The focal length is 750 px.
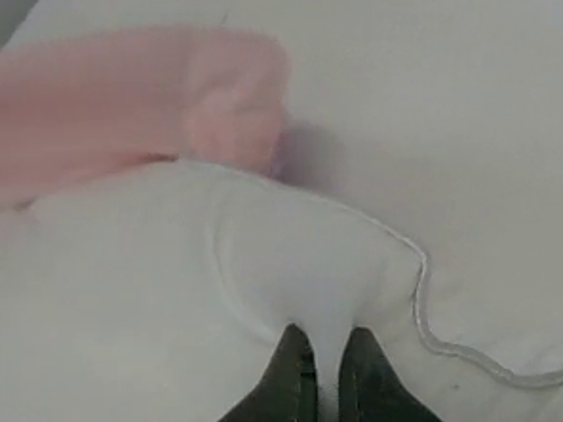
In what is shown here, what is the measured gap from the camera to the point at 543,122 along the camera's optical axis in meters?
0.370

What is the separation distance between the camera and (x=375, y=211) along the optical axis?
0.391 metres

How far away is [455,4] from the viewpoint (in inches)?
17.29

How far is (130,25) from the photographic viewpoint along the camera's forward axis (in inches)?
23.05

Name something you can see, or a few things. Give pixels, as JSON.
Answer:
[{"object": "pillowcase", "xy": [65, 120]}]

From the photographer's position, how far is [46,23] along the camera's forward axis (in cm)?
64.4

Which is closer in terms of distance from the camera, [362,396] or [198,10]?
[362,396]

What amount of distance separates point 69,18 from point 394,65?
318mm

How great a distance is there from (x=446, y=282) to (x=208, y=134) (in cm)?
12.9

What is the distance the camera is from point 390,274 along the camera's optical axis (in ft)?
1.137

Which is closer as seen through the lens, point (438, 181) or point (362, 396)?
point (362, 396)

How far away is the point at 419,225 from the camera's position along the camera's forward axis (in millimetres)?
375

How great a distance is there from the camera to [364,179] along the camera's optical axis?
407 mm

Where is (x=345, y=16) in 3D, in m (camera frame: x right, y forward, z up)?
(0.041, 0.479, 0.124)

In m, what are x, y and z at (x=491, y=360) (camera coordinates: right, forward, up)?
(0.087, 0.303, -0.062)

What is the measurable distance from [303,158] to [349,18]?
4.16 inches

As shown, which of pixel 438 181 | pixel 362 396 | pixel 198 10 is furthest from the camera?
pixel 198 10

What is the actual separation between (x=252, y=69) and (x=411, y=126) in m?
0.120
